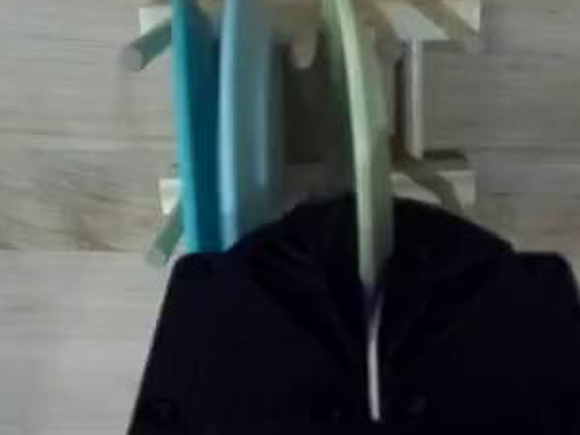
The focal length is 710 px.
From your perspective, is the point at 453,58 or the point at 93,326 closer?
the point at 453,58

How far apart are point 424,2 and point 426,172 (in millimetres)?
67

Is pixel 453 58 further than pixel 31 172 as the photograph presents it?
No

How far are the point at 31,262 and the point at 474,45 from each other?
21.0cm

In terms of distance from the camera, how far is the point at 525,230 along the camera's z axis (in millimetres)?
301

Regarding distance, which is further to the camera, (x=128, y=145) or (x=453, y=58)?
(x=128, y=145)

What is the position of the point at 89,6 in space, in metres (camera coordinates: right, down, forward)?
(-0.077, -0.082, 0.275)

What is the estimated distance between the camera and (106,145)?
0.976 ft

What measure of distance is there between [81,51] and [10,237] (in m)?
0.09

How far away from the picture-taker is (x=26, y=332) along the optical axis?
33.7cm

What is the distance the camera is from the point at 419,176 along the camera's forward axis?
0.28 metres

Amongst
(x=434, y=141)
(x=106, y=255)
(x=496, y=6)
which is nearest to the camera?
(x=496, y=6)

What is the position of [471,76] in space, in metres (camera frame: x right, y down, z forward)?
(0.073, -0.057, 0.276)

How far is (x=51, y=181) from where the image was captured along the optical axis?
306 mm

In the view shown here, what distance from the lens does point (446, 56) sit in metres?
0.27

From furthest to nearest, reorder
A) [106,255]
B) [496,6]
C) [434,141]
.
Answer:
1. [106,255]
2. [434,141]
3. [496,6]

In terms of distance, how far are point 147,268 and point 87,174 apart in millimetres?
49

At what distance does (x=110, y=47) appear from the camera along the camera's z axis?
0.922ft

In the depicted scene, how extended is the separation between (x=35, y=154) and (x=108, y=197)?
34 millimetres

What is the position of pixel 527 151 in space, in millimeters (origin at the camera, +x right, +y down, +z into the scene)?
(100, -28, 287)

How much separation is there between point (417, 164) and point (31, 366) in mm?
201

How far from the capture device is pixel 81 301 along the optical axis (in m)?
0.33

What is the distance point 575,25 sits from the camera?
0.27 meters
